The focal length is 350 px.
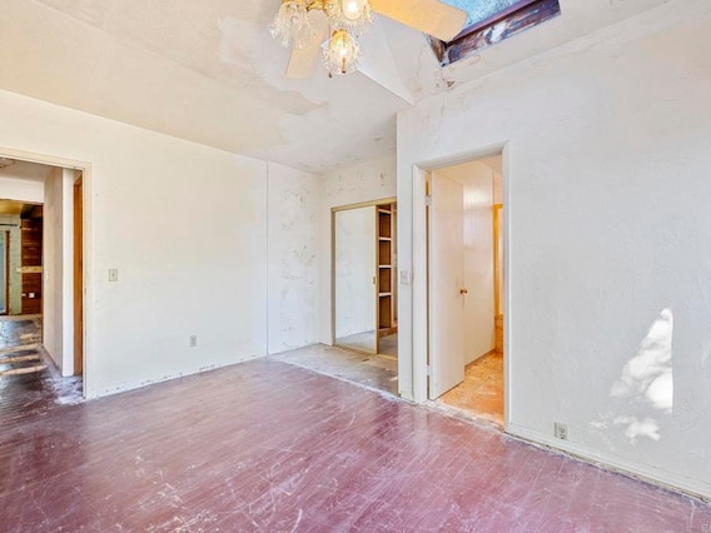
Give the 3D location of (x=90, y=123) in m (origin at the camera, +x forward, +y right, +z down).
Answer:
(2.99, -2.38, -1.29)

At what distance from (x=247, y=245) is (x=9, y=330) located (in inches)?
209

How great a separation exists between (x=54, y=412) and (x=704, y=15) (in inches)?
198

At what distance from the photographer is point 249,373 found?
3.78 metres

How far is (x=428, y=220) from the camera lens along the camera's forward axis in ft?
10.0

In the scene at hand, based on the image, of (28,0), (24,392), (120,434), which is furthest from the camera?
(24,392)

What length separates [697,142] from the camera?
6.25ft

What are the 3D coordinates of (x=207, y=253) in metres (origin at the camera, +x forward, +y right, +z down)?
(3.88, -1.71, -0.15)

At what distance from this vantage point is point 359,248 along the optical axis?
20.4ft

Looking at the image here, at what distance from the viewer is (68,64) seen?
2266mm

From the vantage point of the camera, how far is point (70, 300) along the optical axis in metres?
3.73

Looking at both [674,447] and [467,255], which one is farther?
[467,255]

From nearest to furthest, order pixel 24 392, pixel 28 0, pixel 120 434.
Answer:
pixel 28 0, pixel 120 434, pixel 24 392

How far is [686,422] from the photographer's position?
1938 millimetres

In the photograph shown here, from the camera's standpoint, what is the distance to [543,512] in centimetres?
174

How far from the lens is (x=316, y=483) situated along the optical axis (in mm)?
1923

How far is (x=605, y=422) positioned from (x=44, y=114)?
4.66 meters

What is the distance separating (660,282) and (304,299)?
12.8 feet

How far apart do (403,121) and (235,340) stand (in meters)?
3.08

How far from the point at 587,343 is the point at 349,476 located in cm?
166

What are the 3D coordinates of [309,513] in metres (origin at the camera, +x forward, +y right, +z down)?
(1.69, -0.23, 1.21)

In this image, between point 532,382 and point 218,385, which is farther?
point 218,385

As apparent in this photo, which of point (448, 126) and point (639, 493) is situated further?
point (448, 126)
